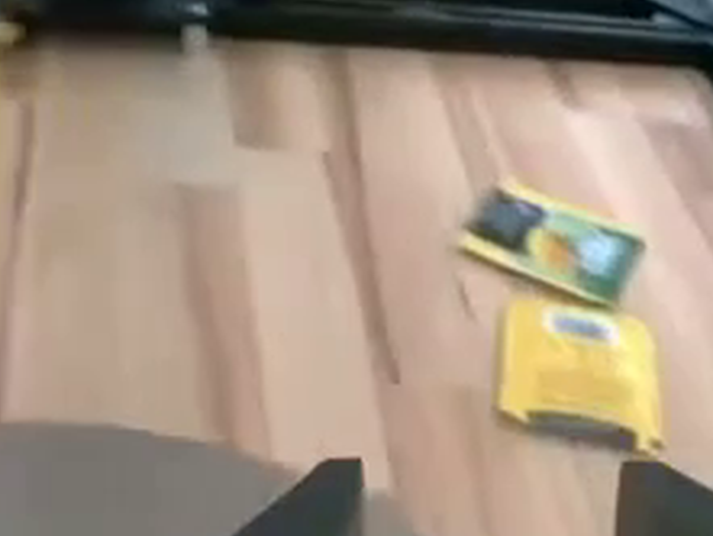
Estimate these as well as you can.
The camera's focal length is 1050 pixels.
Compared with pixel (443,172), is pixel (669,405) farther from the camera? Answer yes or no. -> No.
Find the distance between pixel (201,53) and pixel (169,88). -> 1.6 inches.
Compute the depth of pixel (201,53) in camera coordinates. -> 22.3 inches.
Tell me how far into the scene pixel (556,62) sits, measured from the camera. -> 24.4 inches.
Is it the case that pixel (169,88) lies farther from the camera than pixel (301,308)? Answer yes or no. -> Yes.
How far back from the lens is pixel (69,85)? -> 20.7 inches.
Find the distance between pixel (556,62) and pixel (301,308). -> 10.8 inches.
